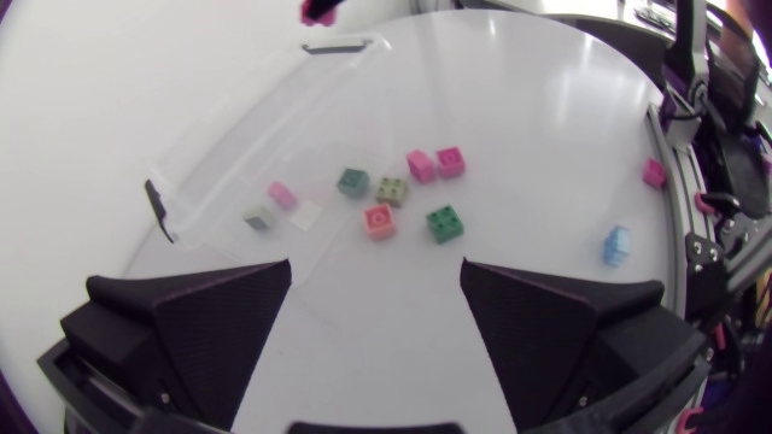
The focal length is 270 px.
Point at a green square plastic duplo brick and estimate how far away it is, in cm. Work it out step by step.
Position in the image: (443, 221)
Opposite edges: (438, 210), (452, 238)
Size in pixels = sqrt((452 - 438)^2 + (238 - 210)^2) = 31 px
Physical size ≈ 3.4 cm
Depth = focal length * physical size / size in pixels = 270 * 3.4 / 31 = 29.6 cm
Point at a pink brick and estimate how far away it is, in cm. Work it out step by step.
Position in the image: (419, 162)
Opposite edges: (416, 150), (426, 182)
Size in pixels = sqrt((426 - 416)^2 + (182 - 150)^2) = 34 px
Physical size ≈ 4.3 cm
Depth = focal length * physical size / size in pixels = 270 * 4.3 / 34 = 34.1 cm
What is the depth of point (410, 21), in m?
0.783
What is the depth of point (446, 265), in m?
0.277
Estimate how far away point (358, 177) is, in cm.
34.2
